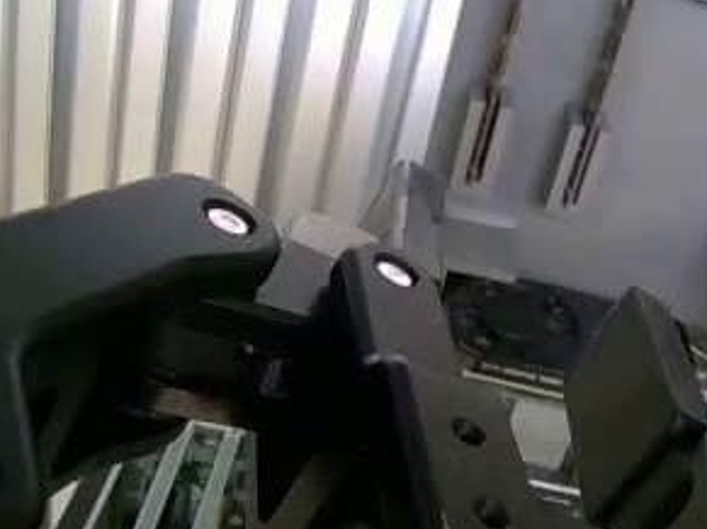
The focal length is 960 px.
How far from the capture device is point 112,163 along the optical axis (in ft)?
1.275

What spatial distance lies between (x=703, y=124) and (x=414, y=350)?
27.8 cm

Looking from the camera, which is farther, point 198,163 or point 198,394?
point 198,163

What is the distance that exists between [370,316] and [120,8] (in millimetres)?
284

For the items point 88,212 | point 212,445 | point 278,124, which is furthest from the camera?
point 212,445

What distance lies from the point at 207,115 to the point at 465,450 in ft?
0.993

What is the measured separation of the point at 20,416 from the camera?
7.4 centimetres

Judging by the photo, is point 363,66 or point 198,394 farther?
point 363,66

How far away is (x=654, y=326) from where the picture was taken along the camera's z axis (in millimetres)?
133

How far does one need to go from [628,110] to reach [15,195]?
24.0 cm

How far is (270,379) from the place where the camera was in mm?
111

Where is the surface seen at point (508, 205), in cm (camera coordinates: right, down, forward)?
(6.0, -2.3, 36.8)

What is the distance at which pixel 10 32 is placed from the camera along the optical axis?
36.7 centimetres

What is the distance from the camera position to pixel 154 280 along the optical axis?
3.77 inches

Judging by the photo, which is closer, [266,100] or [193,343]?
[193,343]

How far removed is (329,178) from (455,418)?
294mm

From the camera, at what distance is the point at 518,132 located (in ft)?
1.159

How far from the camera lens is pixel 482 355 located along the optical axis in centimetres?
31.9

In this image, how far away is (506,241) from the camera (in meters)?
0.365

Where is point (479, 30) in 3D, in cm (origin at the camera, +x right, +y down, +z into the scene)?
(4.5, -8.3, 34.1)

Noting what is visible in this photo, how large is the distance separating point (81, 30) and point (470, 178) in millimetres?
150

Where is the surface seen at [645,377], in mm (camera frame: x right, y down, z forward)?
(40, 15, 127)

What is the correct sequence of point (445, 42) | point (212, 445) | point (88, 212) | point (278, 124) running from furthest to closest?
point (212, 445), point (278, 124), point (445, 42), point (88, 212)
